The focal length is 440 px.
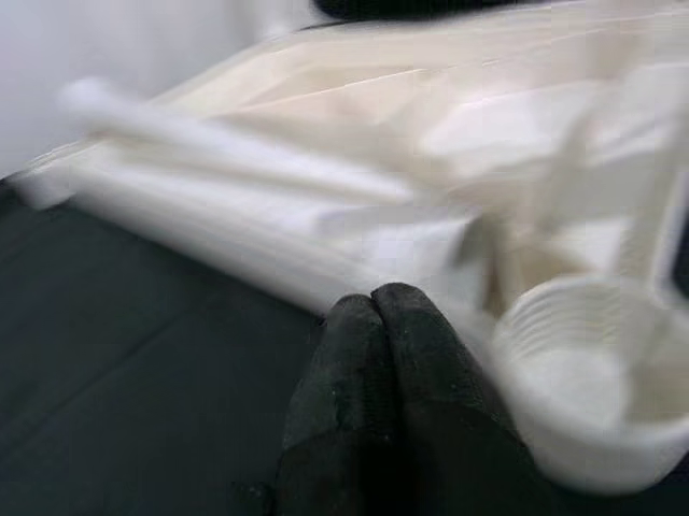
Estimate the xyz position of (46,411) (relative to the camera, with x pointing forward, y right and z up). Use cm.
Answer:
(22.4, -15.5, -7.9)

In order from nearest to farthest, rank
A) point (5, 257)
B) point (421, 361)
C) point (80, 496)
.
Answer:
point (421, 361) < point (80, 496) < point (5, 257)

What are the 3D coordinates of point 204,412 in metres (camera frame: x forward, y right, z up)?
(0.196, -0.065, -0.069)

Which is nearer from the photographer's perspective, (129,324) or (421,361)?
(421,361)

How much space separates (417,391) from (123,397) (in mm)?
203

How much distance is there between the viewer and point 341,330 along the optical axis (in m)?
0.074

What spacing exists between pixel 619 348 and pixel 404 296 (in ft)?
0.349

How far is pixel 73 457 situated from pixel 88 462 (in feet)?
0.033

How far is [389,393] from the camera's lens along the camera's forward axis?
6.4cm

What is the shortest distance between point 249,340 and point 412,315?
0.159 meters

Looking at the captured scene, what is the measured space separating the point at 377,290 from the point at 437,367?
0.029m

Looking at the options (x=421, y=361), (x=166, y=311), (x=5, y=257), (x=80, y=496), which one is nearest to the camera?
(x=421, y=361)

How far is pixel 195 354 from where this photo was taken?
22.5 centimetres

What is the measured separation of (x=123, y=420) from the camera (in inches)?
8.11

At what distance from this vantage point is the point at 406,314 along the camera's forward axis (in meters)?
0.077

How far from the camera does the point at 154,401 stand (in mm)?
210

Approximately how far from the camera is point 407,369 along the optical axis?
0.217 feet

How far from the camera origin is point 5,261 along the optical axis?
0.363 metres

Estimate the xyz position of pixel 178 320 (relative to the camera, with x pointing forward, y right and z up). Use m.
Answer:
(0.247, -0.096, -0.036)

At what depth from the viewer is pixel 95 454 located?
0.642 ft

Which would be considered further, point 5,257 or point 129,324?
point 5,257

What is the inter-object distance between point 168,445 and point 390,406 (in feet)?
0.535

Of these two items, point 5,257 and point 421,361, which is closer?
point 421,361
